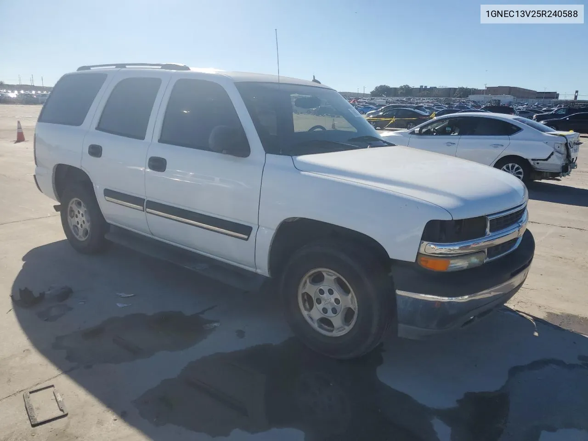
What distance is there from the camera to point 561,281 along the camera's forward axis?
487cm

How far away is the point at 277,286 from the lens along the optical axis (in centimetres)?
371

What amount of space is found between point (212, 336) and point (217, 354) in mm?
282

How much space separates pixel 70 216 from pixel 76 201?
24 centimetres

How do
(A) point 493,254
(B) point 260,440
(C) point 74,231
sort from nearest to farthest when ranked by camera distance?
(B) point 260,440 → (A) point 493,254 → (C) point 74,231

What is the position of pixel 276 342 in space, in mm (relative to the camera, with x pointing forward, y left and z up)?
(3572, 138, -948)

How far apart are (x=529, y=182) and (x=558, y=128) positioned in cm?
1830

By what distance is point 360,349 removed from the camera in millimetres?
3117

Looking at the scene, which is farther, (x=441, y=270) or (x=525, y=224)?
(x=525, y=224)

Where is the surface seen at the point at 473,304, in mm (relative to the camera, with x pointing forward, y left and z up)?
(2846, -1114, -519)

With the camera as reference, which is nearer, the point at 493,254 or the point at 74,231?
the point at 493,254

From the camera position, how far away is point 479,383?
3.13 meters

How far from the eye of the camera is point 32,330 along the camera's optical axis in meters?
3.65

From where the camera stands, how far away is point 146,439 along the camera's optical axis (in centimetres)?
254

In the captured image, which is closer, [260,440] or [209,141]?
[260,440]

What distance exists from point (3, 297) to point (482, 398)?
4085 millimetres

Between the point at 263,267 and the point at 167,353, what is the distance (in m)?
0.94

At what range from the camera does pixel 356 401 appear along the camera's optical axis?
114 inches

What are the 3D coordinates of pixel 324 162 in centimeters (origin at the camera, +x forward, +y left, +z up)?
(333, -22, 42)

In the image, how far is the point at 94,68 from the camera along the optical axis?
5.24m

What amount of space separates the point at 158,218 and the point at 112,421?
1954 millimetres

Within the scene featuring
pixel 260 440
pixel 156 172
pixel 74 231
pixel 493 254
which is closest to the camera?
pixel 260 440

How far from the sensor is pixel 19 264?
4.96 m
